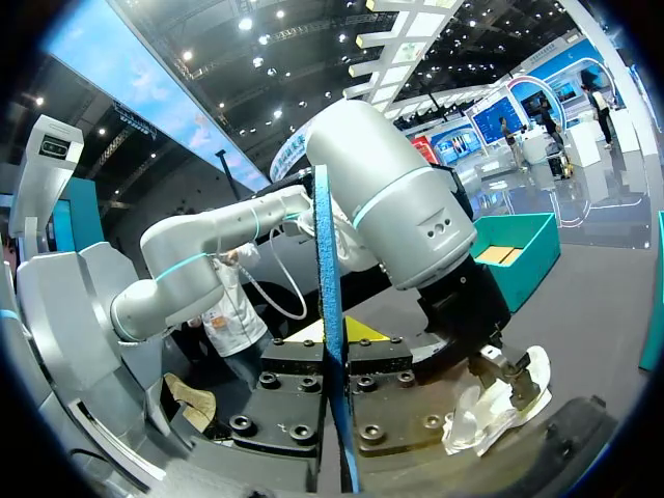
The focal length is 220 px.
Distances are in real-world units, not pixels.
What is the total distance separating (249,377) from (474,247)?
4.778 feet

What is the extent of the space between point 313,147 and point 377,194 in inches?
3.44

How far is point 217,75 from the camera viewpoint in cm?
346.1

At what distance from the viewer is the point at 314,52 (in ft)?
12.88

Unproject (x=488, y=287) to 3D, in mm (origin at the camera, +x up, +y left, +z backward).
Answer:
(-41, -129, -152)

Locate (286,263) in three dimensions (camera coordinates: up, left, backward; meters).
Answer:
(-0.285, 0.602, -2.604)

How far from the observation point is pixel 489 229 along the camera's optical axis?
740mm

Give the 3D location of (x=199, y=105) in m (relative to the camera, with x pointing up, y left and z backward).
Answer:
(3.310, 3.381, -3.899)

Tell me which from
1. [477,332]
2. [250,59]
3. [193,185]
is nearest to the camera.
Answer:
[477,332]

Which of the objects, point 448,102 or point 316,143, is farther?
point 448,102

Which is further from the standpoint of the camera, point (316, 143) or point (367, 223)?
point (316, 143)

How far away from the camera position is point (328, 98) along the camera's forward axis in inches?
222.00

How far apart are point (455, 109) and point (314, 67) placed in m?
5.46

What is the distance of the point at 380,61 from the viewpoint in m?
4.63

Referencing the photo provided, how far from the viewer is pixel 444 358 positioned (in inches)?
5.75

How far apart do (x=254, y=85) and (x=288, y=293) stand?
5.01 metres

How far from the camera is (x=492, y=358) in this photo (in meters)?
0.13

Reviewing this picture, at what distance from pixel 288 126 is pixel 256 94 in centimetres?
161.3

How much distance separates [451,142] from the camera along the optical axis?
240.28 inches

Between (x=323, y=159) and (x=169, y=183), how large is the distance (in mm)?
7415

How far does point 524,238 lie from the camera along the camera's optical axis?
560 millimetres

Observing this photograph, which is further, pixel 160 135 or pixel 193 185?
pixel 193 185

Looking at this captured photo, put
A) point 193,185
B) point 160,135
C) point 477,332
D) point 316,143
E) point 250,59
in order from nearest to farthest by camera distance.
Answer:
point 477,332, point 316,143, point 250,59, point 160,135, point 193,185
